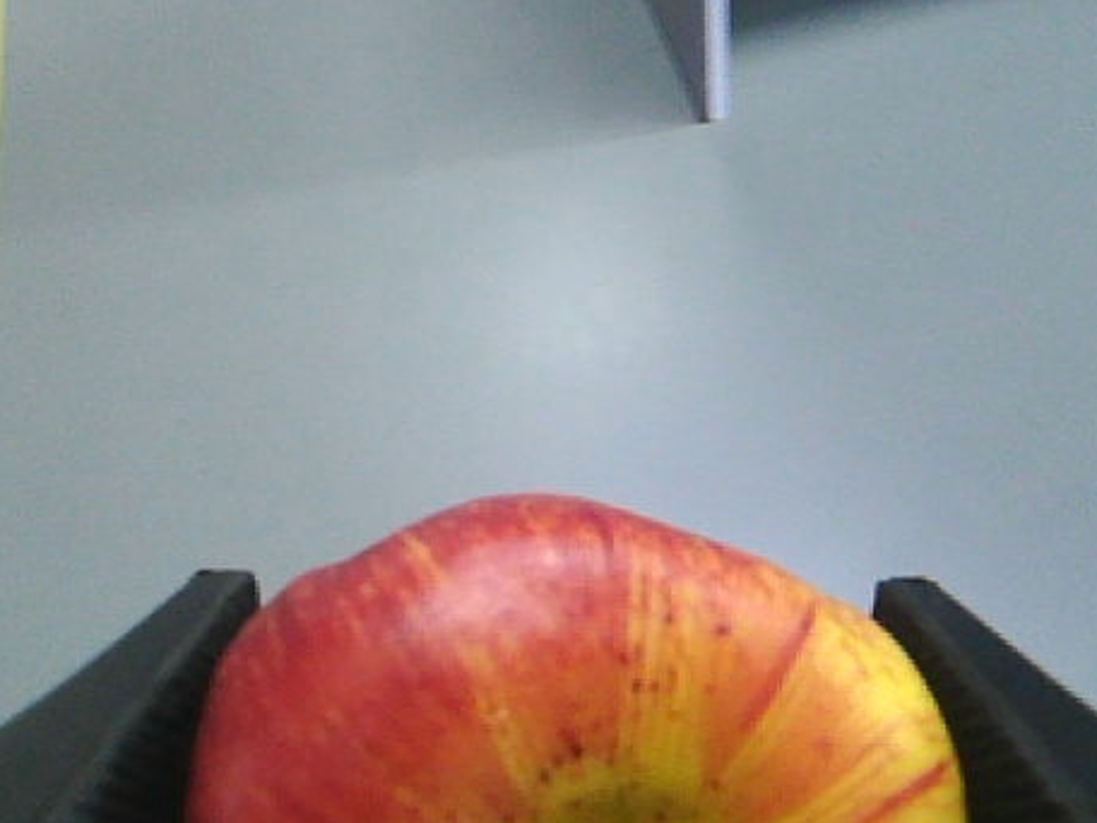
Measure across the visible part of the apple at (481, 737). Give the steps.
True size ≈ 6.2 cm
Edge pixels: (198, 737), (949, 737)
Size in the image = 949 − 198 = 751 px
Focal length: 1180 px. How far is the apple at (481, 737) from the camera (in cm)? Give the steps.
Depth = focal length × true size / size in the image = 1180 × 6.2 / 751 = 9.7 cm
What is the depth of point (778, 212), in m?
1.435
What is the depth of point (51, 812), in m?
0.077
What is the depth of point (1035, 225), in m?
1.368
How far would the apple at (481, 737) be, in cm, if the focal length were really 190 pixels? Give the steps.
Depth = focal length × true size / size in the image = 190 × 6.2 / 751 = 1.6 cm
